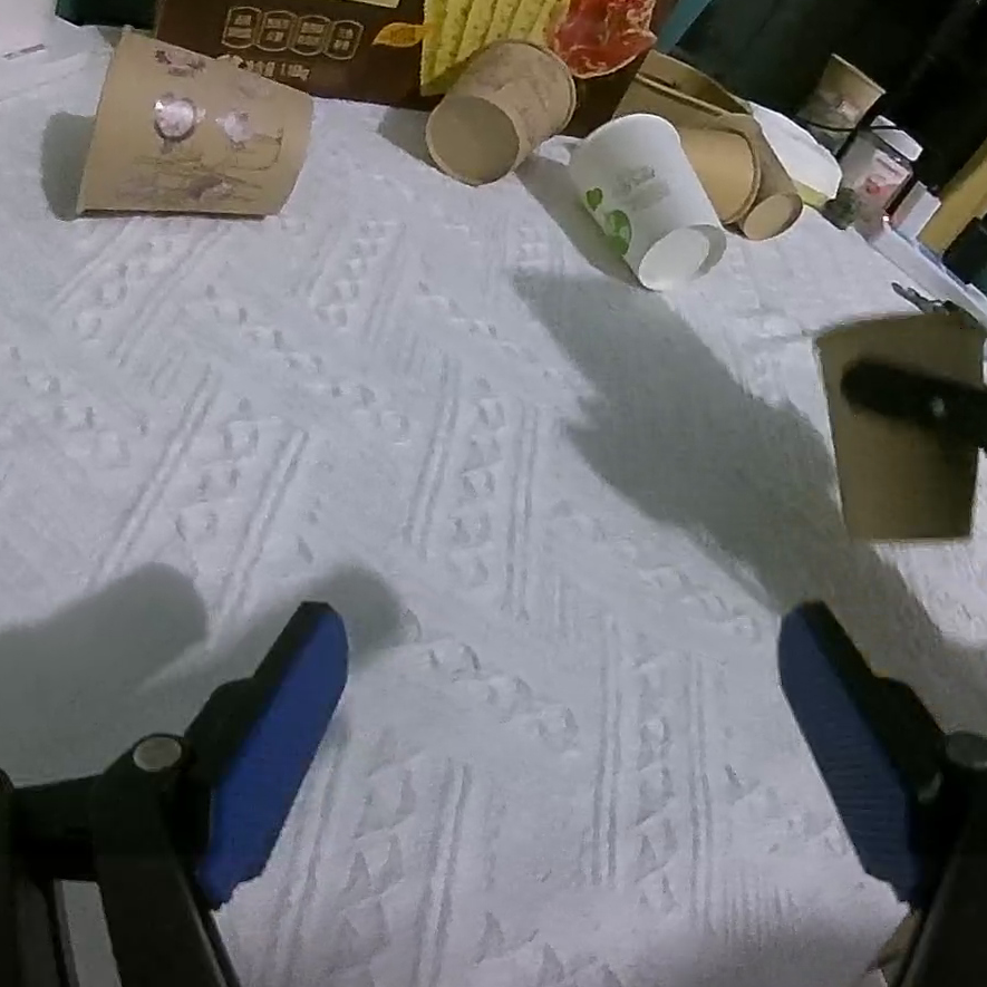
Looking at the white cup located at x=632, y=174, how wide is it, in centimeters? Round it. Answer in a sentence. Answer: The real-world width of the white cup located at x=632, y=174 is close to 6 cm.
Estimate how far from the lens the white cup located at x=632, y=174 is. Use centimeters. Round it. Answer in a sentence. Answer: The distance between the lens and the white cup located at x=632, y=174 is 35 cm.
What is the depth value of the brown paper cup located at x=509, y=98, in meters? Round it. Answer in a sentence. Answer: The z-distance from the camera to the brown paper cup located at x=509, y=98 is 0.33 m.
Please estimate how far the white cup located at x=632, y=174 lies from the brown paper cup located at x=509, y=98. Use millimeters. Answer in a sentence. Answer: From the white cup located at x=632, y=174 to the brown paper cup located at x=509, y=98 it is 77 mm.
